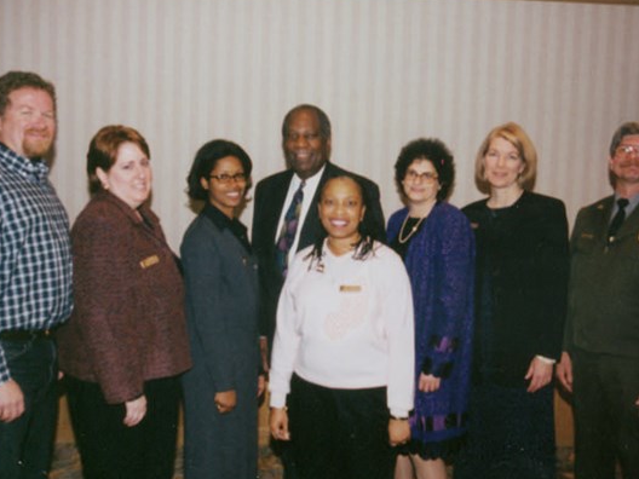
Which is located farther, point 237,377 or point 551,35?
point 551,35

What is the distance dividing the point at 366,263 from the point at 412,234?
386 mm

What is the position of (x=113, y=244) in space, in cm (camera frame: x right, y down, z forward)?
(-68, 2, 190)

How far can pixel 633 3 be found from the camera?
3.65 metres

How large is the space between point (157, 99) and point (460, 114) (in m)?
1.90

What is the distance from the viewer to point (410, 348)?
2050mm

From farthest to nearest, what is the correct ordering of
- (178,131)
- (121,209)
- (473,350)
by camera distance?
(178,131), (473,350), (121,209)

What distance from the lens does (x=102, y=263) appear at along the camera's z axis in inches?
74.4

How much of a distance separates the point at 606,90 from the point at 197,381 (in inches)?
124

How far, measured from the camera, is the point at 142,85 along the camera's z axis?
3.53 m

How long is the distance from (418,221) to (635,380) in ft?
3.52

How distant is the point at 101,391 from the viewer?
76.5 inches

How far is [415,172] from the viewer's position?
7.78ft

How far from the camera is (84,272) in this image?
192 centimetres

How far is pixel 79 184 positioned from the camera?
356 centimetres

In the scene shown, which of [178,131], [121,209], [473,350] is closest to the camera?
[121,209]

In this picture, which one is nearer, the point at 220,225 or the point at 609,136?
the point at 220,225

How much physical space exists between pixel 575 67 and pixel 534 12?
0.44 meters

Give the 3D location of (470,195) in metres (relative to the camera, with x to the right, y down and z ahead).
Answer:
(0.98, -0.29, 3.76)

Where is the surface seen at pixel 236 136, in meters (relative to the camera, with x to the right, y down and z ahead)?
(-0.52, -0.65, 3.62)

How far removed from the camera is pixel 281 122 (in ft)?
11.8

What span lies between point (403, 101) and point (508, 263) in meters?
1.65
